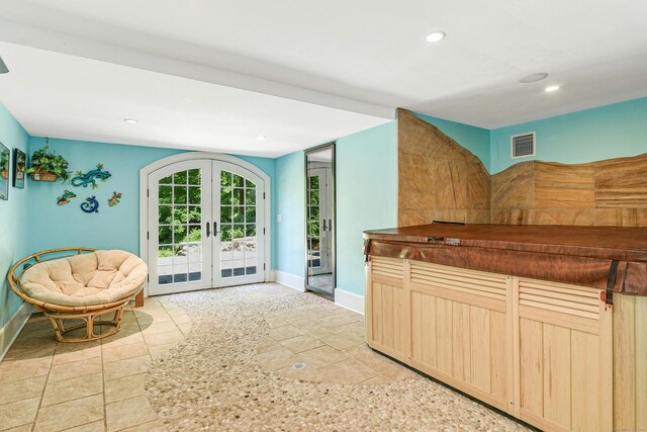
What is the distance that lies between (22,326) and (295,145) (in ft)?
12.7

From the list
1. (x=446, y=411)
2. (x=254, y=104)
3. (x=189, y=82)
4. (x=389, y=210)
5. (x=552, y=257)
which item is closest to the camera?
(x=552, y=257)

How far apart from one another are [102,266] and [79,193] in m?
1.21

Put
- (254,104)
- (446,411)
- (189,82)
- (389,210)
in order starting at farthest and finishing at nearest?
1. (389,210)
2. (254,104)
3. (189,82)
4. (446,411)

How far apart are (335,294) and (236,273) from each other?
2.02m

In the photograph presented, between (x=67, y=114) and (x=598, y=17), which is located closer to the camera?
(x=598, y=17)

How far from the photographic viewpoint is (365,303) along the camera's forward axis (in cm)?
303

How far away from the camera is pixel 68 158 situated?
4453 mm

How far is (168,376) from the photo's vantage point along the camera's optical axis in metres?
2.55

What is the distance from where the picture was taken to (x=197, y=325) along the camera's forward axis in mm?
3707

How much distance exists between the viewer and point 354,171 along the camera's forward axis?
4289 millimetres

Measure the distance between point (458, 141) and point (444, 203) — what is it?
0.88m

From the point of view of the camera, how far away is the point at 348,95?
3299mm

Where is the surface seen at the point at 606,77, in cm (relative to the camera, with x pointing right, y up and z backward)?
(249, 122, -293)

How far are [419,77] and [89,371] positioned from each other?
3.65 m

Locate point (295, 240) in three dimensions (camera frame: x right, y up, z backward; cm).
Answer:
(-46, -40, -555)

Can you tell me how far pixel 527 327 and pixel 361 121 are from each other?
2.61m

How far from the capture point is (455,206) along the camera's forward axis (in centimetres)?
419

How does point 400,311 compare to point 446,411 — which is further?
point 400,311

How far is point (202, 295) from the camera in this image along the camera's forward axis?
5.00 meters

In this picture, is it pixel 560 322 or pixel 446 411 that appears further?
pixel 446 411

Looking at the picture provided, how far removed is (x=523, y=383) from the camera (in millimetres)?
1920

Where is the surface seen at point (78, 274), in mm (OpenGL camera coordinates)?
(-2825, -676, -3838)
